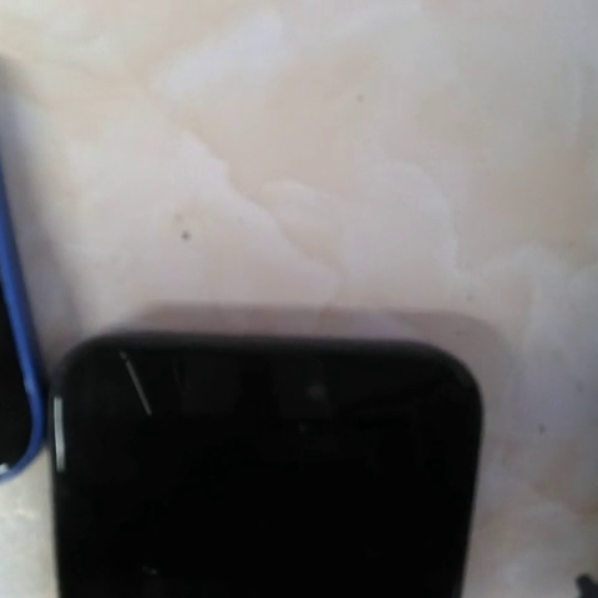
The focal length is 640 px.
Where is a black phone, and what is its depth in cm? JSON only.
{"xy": [226, 466], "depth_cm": 10.0}
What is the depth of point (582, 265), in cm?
11.2
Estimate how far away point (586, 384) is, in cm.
11.3
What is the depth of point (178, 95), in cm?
10.5
